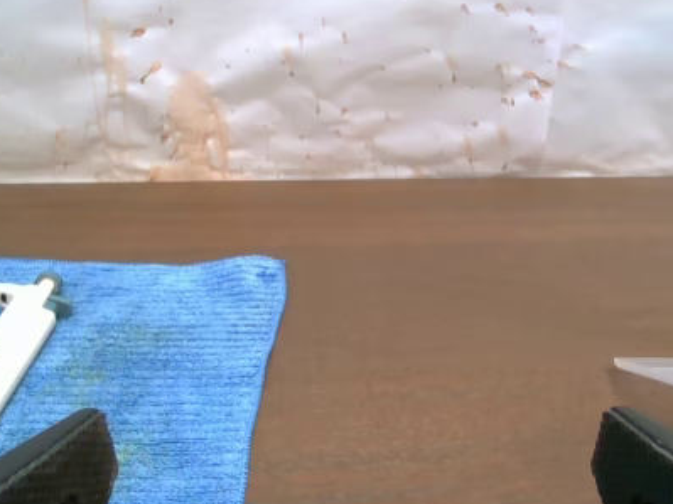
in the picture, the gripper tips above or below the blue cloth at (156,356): Below.
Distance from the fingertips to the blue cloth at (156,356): 0.293 m.
